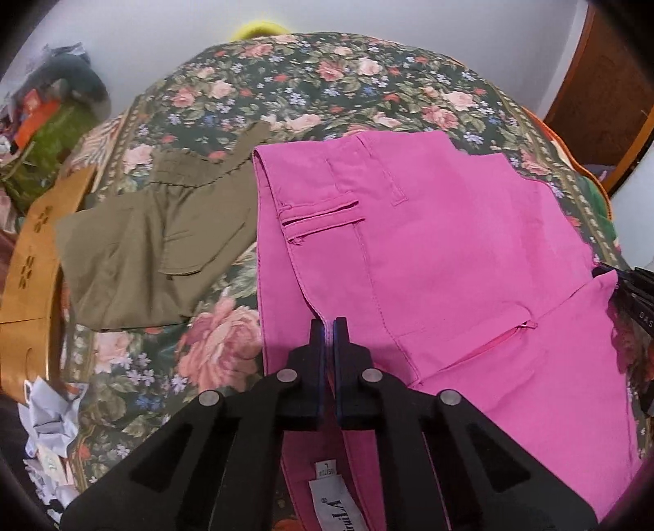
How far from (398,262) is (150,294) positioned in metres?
0.23

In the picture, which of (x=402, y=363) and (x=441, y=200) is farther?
(x=441, y=200)

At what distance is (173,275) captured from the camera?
0.21 m

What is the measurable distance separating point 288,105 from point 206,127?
0.13 meters

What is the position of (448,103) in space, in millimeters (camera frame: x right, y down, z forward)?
(191, -253, 305)

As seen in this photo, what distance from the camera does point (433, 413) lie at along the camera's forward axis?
6.1 centimetres

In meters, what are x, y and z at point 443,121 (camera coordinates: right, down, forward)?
(0.167, -0.205, 0.292)

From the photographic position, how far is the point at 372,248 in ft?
0.48

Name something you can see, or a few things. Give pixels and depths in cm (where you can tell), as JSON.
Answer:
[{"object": "white sewn-in label", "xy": [335, 507]}, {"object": "dark green floral bedspread", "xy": [311, 82], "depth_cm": 34.4}, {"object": "olive-green folded garment", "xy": [155, 245], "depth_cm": 22.3}, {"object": "bright pink cotton pants", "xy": [429, 253], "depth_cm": 15.2}]

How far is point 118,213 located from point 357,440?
1.072 ft

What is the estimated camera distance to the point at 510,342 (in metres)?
0.14

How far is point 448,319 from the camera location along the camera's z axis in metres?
0.14

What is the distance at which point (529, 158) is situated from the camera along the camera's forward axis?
0.827 feet

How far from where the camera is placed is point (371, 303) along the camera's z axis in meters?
0.14

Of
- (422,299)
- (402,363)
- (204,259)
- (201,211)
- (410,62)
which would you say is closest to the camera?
(402,363)

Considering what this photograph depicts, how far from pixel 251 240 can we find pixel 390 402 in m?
0.14

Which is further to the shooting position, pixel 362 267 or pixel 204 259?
pixel 204 259

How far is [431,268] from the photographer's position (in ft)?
0.49
